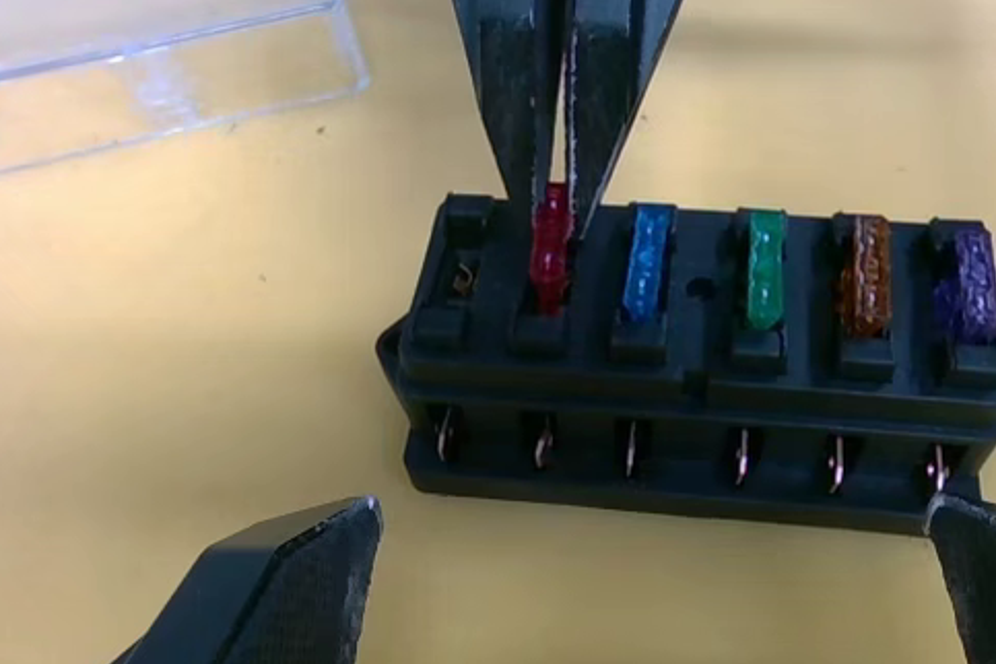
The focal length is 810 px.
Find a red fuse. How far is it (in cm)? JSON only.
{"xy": [549, 275], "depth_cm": 12.2}
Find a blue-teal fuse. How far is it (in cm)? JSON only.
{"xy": [642, 297], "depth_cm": 12.2}
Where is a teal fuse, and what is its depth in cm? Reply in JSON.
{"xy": [766, 302], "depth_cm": 12.1}
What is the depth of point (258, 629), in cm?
6.7
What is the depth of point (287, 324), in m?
0.17
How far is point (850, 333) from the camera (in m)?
0.12
